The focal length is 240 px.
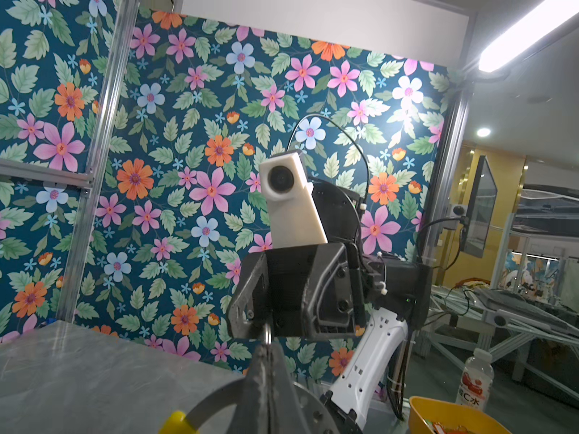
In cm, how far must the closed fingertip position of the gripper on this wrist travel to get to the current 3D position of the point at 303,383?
73.0

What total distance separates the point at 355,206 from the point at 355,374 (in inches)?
12.03

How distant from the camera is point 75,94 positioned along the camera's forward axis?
23.98 inches

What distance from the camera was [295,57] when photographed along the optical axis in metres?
0.737

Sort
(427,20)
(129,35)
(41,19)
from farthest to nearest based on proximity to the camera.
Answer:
(427,20) → (129,35) → (41,19)

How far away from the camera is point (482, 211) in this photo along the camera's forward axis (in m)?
0.662

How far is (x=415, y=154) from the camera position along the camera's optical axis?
74.8cm

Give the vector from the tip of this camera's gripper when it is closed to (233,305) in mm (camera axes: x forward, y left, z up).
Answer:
(46, 25, 3)

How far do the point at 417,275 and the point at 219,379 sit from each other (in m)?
0.538

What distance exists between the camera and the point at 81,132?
65.2 centimetres

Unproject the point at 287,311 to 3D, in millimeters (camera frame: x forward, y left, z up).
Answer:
(207, 3, -76)

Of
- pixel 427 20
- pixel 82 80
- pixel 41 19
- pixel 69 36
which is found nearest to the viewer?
pixel 41 19

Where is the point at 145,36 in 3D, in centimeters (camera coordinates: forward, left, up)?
(73.1, 45.2, 52.9)

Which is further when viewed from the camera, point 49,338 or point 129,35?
point 129,35

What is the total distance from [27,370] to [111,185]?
0.477 meters

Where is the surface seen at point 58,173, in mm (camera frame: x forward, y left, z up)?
(581, 599, 105)

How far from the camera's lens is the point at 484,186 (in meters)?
0.621

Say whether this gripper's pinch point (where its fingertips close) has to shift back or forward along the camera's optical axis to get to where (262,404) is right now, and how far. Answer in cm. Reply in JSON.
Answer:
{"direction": "back", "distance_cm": 2.8}

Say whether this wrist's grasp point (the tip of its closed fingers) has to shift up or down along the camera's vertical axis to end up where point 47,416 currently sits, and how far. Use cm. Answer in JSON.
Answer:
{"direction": "down", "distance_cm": 28.7}

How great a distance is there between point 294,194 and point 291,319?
0.320 ft

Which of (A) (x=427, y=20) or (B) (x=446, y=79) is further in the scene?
(A) (x=427, y=20)

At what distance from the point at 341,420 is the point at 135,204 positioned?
2.443 feet

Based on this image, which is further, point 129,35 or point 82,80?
point 129,35

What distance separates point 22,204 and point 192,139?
0.442 metres

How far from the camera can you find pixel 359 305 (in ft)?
0.676

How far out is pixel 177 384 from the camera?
56.1 centimetres

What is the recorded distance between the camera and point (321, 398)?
429 mm
